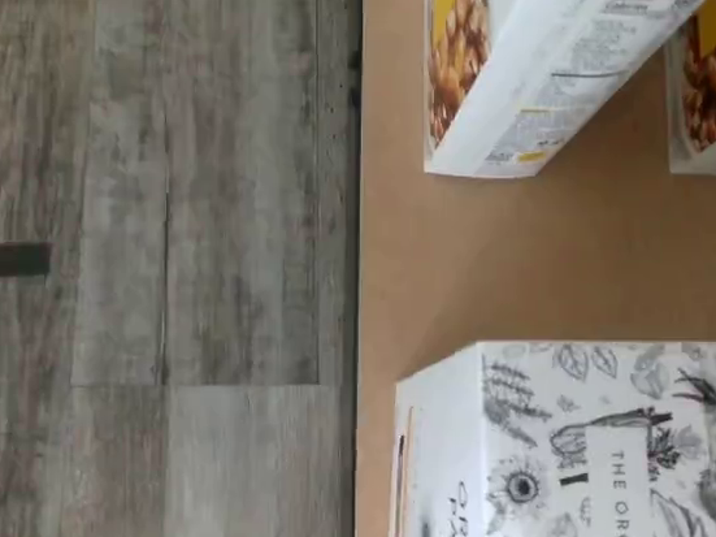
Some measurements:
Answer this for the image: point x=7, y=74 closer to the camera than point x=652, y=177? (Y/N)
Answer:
N.
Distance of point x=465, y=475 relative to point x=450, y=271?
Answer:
7.5 inches.
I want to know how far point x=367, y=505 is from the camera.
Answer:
14.2 inches.
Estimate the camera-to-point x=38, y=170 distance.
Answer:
17.9 inches.
